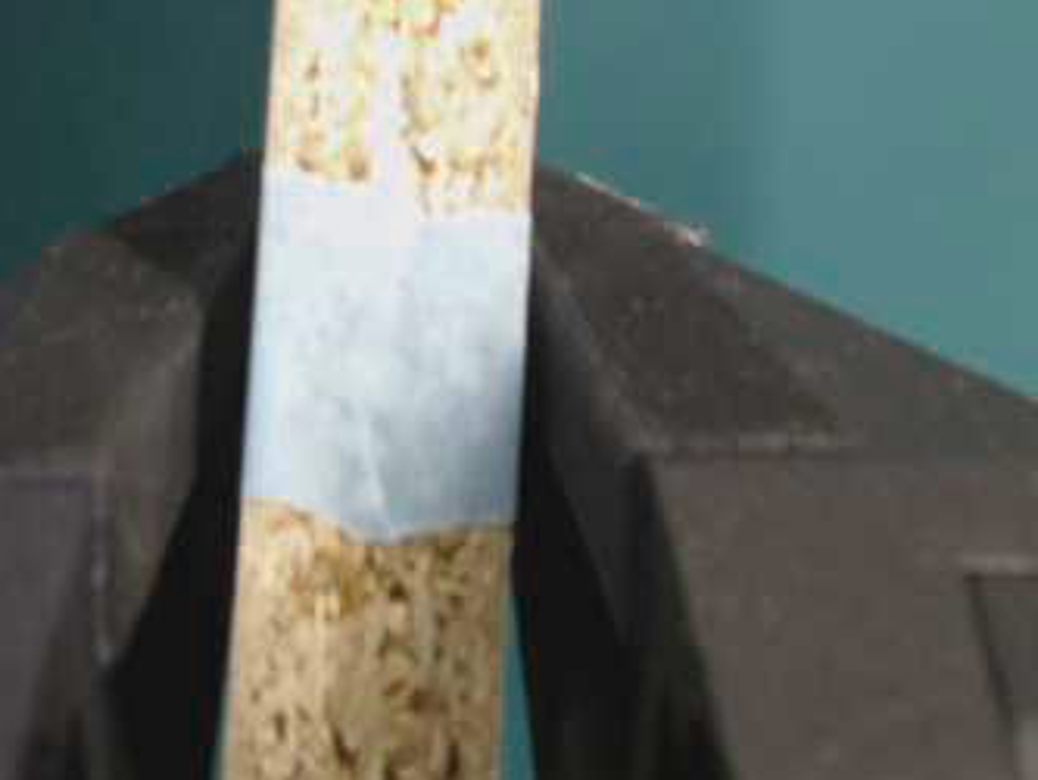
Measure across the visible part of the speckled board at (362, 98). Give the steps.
True size ≈ 1.6 cm
Opposite edges: (268, 92), (536, 109)
Size in the image = √((536 − 268)² + (109 − 92)²) = 269 px
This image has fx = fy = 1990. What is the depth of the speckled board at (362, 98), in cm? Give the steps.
Distance = focal length × true size ÷ size in the image = 1990 × 1.6 ÷ 269 = 11.8 cm
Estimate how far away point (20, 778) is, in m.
0.07
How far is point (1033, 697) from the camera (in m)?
0.07
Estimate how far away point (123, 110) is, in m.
0.18
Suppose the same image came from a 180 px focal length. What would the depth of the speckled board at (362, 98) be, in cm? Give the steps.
Distance = focal length × true size ÷ size in the image = 180 × 1.6 ÷ 269 = 1.1 cm
